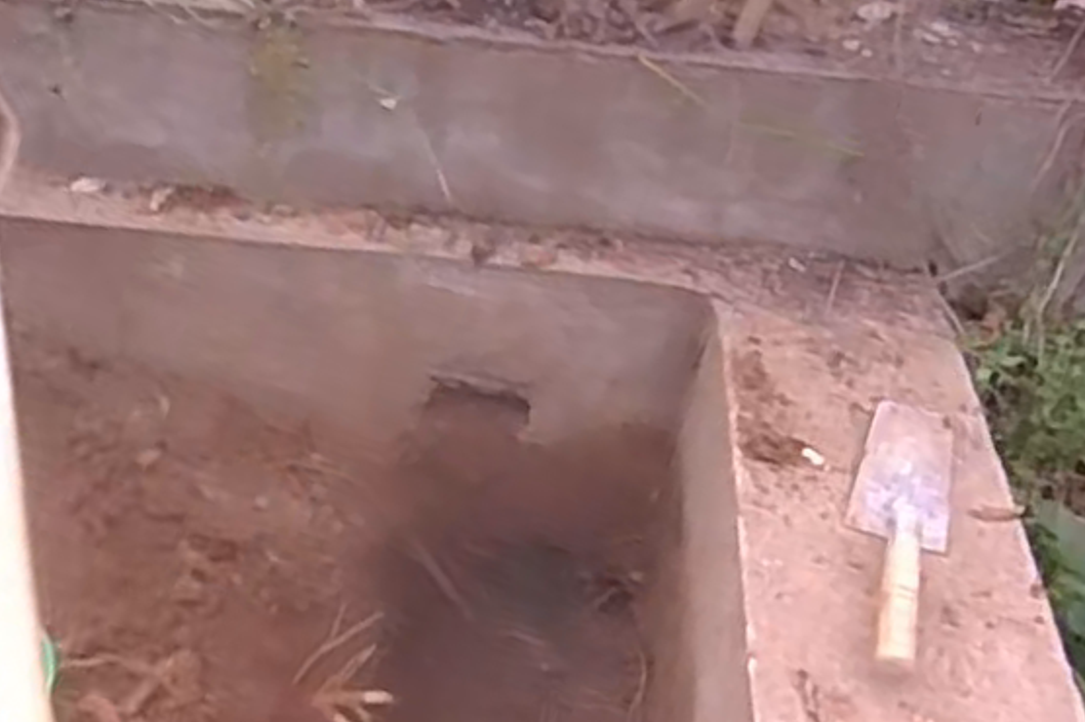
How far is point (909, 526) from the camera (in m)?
0.953
